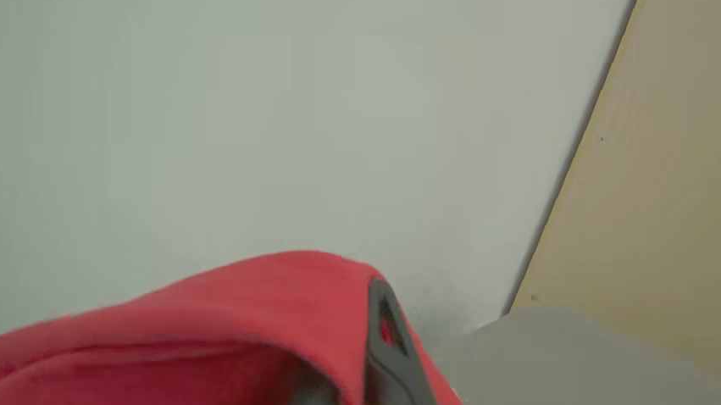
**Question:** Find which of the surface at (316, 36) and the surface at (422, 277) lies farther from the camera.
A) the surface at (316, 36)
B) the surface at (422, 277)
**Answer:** B

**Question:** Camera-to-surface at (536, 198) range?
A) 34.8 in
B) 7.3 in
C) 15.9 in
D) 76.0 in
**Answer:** A

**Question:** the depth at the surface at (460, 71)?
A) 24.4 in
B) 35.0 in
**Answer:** A

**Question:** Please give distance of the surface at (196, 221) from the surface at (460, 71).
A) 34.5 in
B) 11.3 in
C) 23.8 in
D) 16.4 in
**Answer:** D

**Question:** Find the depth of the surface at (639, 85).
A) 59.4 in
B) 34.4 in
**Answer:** B

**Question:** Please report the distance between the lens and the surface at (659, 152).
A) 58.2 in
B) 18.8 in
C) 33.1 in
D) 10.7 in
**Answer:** C

